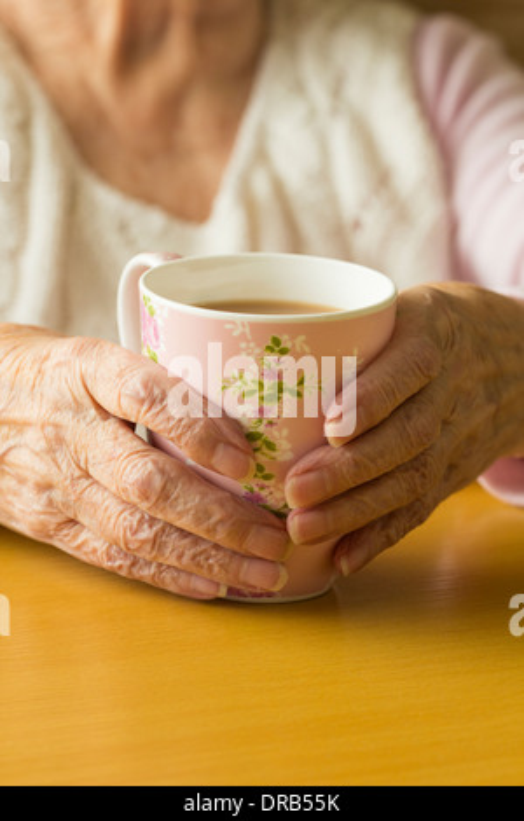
Would you mind estimating how wide the white and pink teacup located at x=262, y=362 is? (in mm)
Around 90 mm

I want to know how far the white and pink teacup located at x=262, y=362 is from the camera. (in mm)
Around 529 mm

